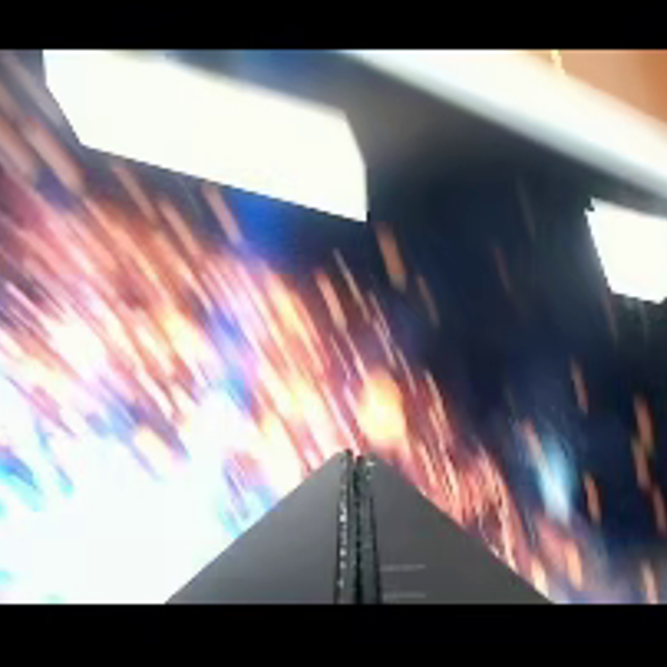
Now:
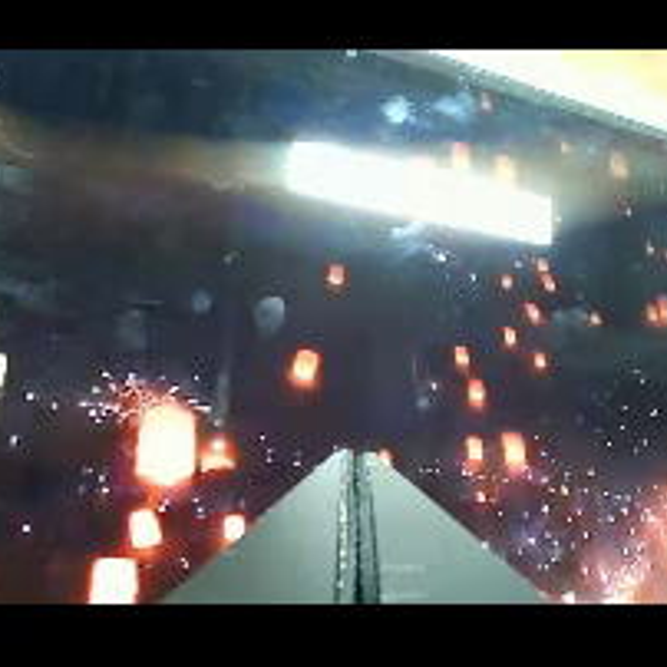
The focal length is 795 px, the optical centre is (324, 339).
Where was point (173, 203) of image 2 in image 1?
out of view
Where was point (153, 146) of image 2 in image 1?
out of view
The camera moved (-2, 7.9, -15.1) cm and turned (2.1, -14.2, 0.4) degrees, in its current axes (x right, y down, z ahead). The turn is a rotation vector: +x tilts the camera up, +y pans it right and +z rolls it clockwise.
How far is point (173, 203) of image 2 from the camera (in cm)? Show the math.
In image 1: out of view, so can't triangulate
Depth by eye ≈ 70.3 cm
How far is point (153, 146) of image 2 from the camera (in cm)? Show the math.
In image 1: out of view, so can't triangulate
Depth by eye ≈ 72.5 cm
